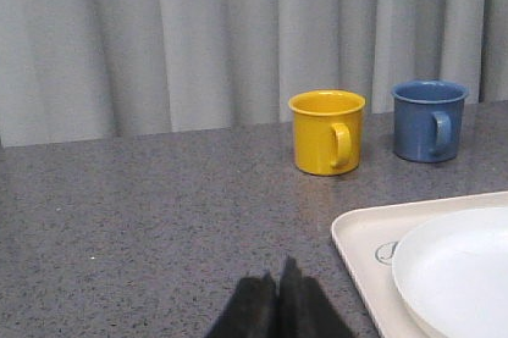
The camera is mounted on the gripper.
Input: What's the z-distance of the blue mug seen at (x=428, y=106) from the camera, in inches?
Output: 22.9 in
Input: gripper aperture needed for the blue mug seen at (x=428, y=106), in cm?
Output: 6.5 cm
